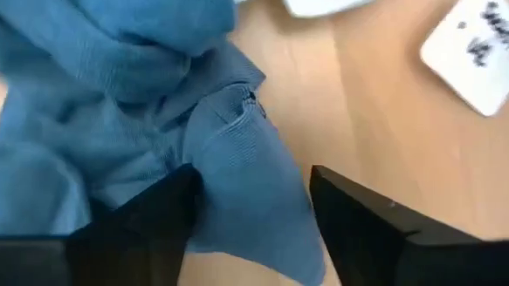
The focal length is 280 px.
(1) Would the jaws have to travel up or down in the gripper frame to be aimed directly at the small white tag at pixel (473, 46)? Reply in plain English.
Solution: In the gripper's own frame, the vertical direction toward the small white tag at pixel (473, 46) is up.
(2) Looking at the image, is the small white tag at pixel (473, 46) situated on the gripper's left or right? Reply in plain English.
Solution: It's right for the small white tag at pixel (473, 46).
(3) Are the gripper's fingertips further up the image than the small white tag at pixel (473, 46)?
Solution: No.
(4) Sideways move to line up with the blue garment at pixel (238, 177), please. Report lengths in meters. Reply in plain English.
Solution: I'd say 0.008 metres left.
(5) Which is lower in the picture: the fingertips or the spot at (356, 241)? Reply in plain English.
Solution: The spot at (356, 241) is lower in the picture.
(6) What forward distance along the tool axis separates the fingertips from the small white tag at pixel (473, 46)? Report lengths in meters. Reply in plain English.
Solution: Approximately 0.028 metres.
